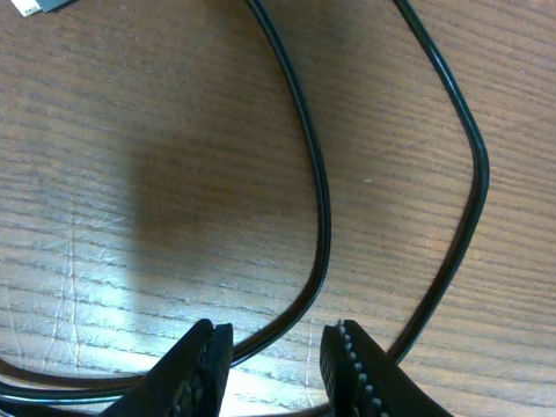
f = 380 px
Looking through the camera, the point at (x=422, y=202) is about fifteen centimetres away.
The estimated depth of the point at (x=89, y=43) from the camera is twelve centimetres.
Relative to the camera, the point at (x=408, y=316) sits at a depth of fifteen centimetres.
The estimated depth of the point at (x=541, y=324) from the camera is seventeen centimetres.
